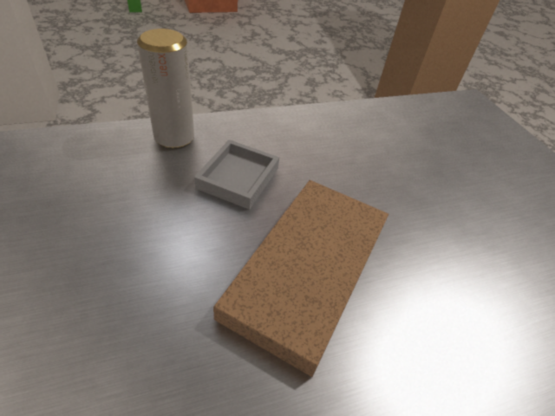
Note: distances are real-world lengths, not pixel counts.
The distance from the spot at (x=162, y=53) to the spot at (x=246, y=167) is 0.158 metres.
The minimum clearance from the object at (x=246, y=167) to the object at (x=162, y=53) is 0.049 metres.
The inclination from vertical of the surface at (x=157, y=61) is 0 degrees.
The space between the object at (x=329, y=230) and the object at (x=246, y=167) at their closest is 0.044 metres.
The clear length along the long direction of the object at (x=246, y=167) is 0.070 metres.
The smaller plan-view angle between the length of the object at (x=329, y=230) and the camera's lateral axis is 61 degrees.
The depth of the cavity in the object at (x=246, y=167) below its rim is 0.012 metres.
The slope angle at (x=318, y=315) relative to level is 0 degrees.
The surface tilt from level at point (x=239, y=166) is 0 degrees.
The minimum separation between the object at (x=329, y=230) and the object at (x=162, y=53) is 0.170 metres.
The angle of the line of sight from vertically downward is 44 degrees.
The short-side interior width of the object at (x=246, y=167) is 0.060 metres.
